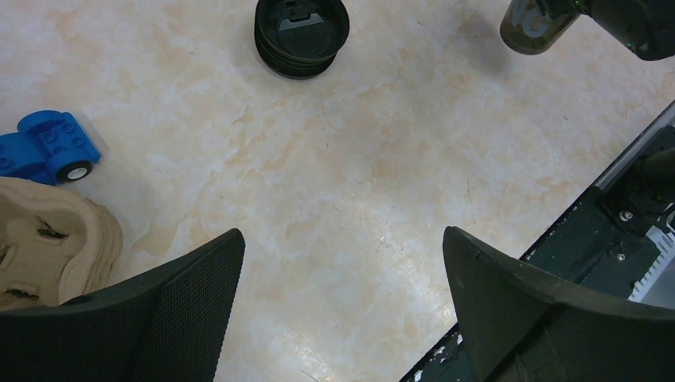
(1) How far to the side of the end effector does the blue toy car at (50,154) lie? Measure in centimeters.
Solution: Left 25 cm
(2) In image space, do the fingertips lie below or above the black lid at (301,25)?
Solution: Below
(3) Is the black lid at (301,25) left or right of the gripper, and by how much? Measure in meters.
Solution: Left 0.04 m
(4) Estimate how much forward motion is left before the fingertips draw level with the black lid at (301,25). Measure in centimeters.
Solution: Roughly 27 cm
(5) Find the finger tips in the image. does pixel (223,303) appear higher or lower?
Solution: Lower
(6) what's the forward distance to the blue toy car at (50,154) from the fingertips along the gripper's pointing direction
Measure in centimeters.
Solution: Roughly 13 cm
